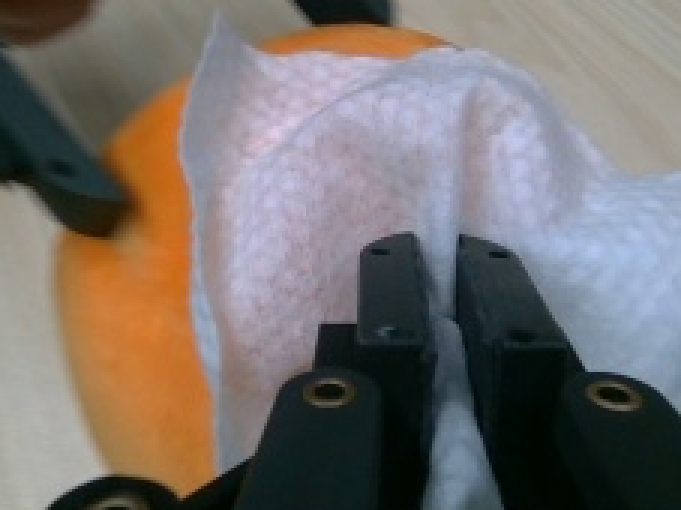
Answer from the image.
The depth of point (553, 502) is 3 in.
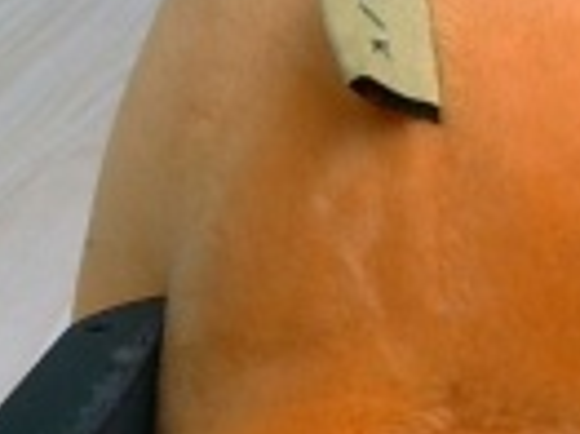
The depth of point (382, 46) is 3 in.
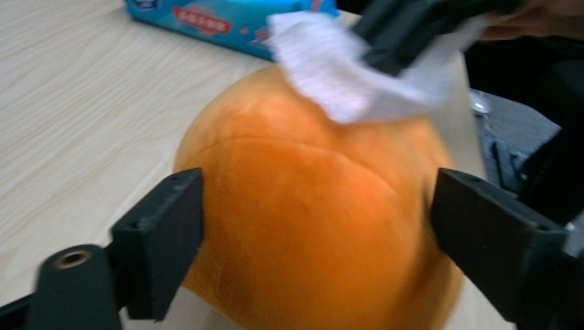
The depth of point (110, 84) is 10 in.
